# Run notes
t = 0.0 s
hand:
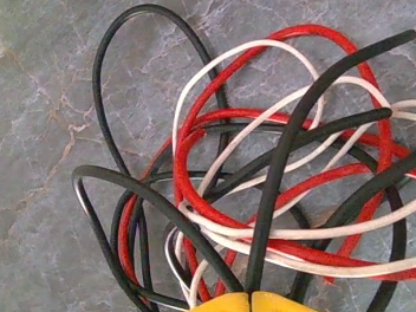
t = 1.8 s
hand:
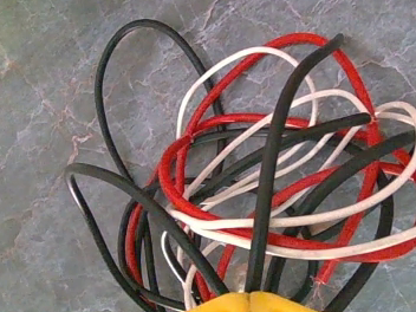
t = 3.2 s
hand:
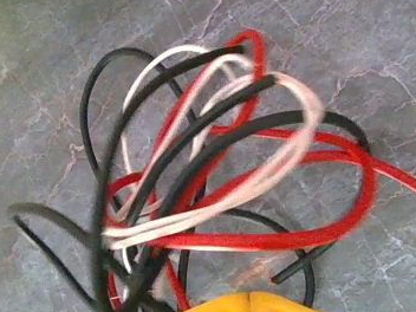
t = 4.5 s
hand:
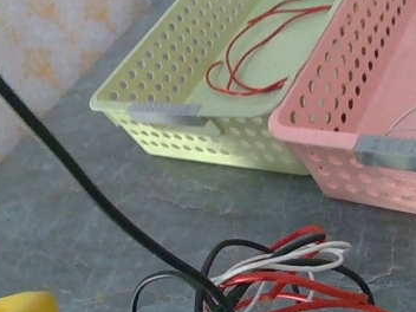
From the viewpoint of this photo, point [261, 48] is 499mm away.
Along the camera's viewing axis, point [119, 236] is 417mm out.
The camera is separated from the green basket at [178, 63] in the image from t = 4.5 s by 493mm.
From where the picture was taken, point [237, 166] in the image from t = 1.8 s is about 166mm away.
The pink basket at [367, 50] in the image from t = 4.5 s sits 359mm from the camera.
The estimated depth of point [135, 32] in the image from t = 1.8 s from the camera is 200mm.
